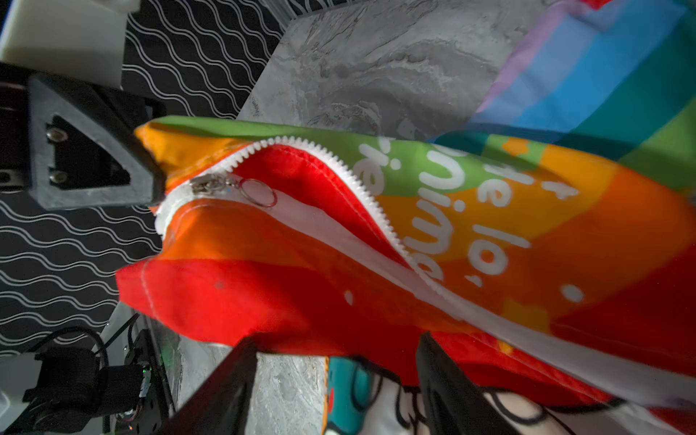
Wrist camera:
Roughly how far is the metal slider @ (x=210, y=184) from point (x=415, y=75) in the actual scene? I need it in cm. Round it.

About 30 cm.

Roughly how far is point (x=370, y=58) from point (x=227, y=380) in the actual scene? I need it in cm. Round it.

About 42 cm.

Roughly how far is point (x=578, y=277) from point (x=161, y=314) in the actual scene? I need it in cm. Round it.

About 20 cm.

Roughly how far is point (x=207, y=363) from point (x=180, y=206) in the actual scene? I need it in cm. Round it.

About 34 cm.

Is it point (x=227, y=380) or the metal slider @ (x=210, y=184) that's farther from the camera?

The metal slider @ (x=210, y=184).

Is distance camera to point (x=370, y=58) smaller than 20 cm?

No.

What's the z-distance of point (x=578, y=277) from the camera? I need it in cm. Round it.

About 13 cm.

